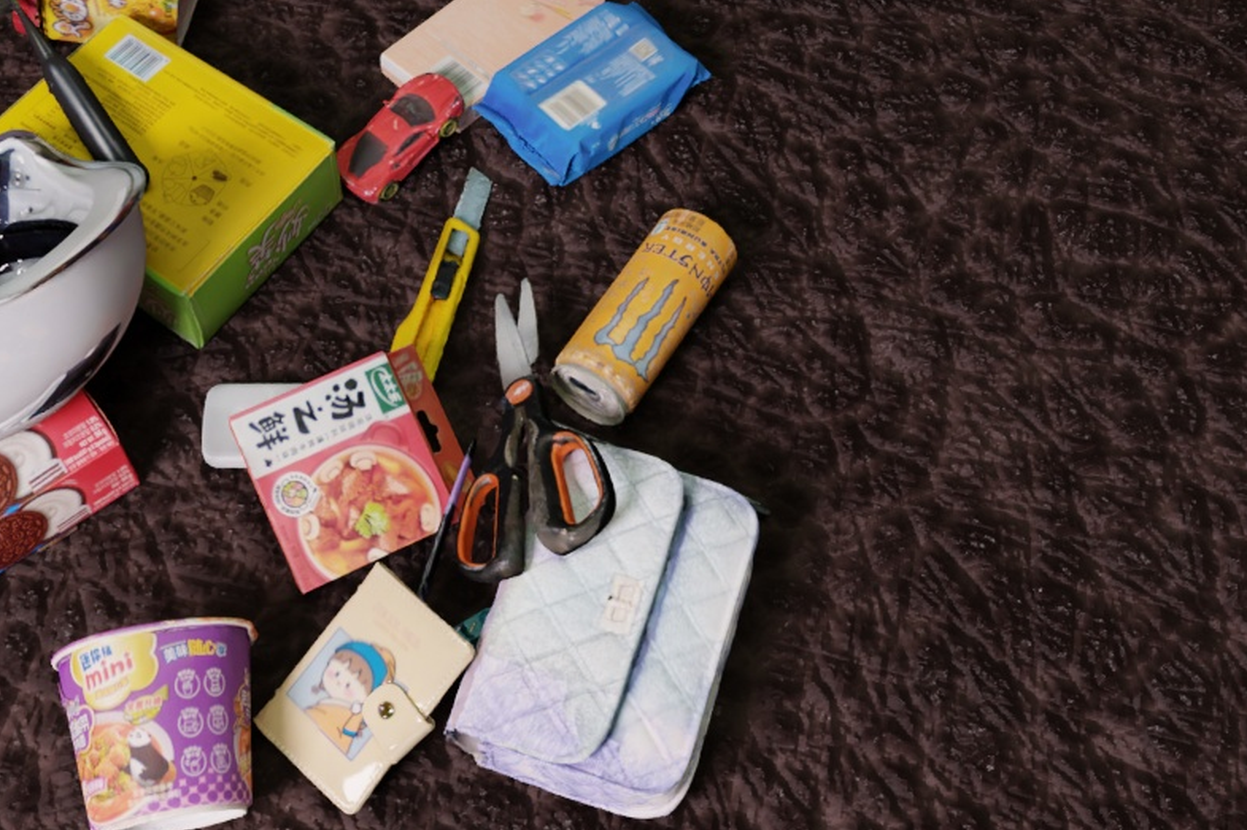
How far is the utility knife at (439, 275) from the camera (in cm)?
97.8
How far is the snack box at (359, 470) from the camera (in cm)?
87.7
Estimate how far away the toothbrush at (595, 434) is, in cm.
91.1
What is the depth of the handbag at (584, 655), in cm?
82.1
